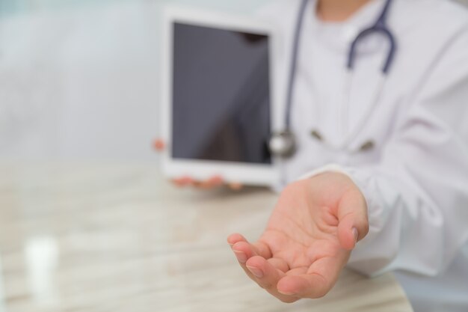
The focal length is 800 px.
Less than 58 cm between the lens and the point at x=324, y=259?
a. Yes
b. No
b.
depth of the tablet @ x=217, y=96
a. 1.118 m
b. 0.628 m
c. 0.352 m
a.
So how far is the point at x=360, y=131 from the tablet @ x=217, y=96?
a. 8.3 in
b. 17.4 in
a.
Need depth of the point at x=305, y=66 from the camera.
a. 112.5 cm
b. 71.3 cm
a.
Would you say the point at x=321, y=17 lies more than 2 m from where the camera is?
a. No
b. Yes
a.
